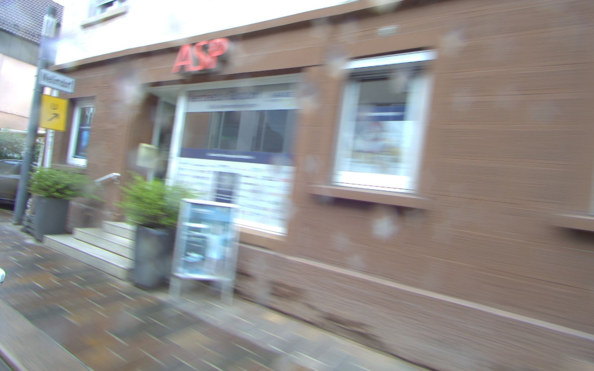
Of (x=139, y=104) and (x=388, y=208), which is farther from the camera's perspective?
(x=139, y=104)

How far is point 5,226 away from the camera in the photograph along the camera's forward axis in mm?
6265

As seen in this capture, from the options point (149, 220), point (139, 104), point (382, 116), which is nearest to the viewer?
point (382, 116)

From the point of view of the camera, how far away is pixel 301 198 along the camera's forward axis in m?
3.70

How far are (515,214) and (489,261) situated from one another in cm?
45

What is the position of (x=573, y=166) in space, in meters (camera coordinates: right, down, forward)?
(2.20, -0.14, 2.48)

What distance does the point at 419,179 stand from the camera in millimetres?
3028

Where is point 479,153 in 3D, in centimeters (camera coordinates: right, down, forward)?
(164, -28, 281)

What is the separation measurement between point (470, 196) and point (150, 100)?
5.58 meters

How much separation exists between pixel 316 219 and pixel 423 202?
3.91ft

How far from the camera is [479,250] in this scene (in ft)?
8.91

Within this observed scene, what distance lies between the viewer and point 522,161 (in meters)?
2.64

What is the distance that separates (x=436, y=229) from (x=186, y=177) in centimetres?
384

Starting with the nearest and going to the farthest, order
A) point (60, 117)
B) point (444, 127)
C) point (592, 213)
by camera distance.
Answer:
point (592, 213) < point (444, 127) < point (60, 117)

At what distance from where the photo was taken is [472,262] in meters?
2.72

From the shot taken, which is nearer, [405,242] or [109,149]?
[405,242]

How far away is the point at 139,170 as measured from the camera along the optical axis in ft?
19.2

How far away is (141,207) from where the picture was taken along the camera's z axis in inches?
150

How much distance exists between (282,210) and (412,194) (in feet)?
5.54

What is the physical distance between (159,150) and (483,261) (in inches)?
246

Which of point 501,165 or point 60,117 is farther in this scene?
point 60,117

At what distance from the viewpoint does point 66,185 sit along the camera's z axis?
18.3 feet

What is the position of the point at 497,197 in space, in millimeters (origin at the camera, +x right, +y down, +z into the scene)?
(1750, 100, 2714)
